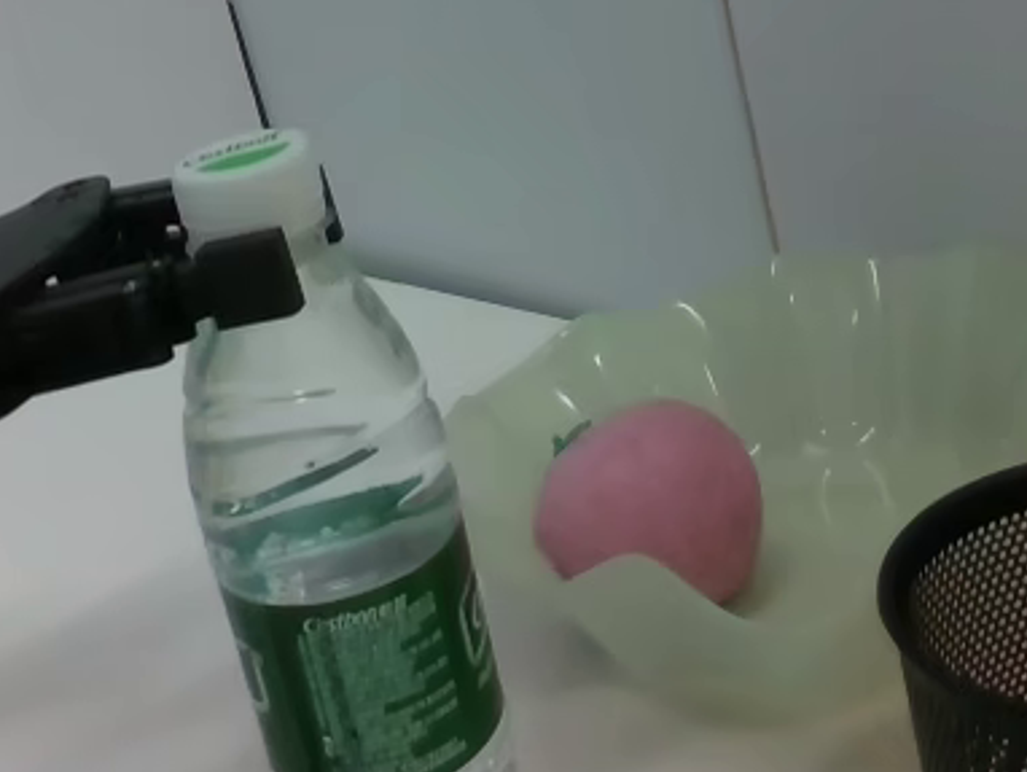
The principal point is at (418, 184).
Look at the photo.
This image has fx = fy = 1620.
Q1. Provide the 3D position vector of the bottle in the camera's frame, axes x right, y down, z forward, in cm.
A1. (-2.1, 6.9, 36.2)

